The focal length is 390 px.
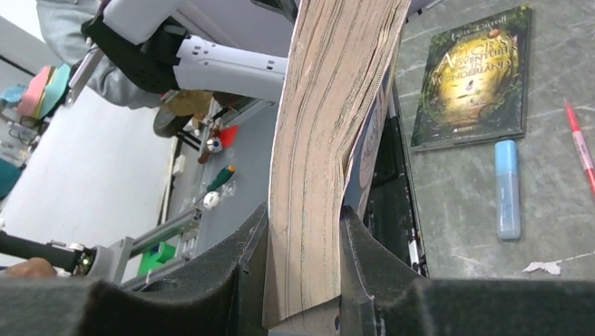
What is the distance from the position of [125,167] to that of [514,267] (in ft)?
8.929

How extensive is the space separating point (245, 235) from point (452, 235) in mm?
407

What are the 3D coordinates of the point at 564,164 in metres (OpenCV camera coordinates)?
(0.288, -0.004, 0.404)

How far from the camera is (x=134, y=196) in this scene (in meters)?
2.697

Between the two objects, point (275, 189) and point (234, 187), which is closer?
point (275, 189)

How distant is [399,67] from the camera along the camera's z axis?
67.7 centimetres

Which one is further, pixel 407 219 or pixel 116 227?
pixel 116 227

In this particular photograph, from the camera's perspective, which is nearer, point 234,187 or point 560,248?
point 560,248

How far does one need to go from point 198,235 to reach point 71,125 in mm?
2142

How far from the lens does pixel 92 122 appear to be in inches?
105.80

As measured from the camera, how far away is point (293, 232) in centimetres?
12.7

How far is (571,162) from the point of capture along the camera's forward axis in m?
0.400

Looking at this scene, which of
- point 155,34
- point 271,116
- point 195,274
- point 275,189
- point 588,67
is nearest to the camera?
point 195,274

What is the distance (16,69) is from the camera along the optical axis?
9.249 feet

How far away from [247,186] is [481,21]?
0.526 m

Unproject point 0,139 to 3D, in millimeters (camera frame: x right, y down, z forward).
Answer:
(-1829, -175, 2522)

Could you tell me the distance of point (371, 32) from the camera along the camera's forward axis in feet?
0.468

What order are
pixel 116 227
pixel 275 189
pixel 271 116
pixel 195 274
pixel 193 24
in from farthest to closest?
pixel 116 227
pixel 271 116
pixel 193 24
pixel 275 189
pixel 195 274

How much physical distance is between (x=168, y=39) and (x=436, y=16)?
0.449 meters

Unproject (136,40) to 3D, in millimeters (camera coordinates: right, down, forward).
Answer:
(-206, -164, 513)

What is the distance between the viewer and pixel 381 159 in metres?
0.593

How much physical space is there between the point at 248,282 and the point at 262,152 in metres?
0.763

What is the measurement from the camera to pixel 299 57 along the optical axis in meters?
0.143
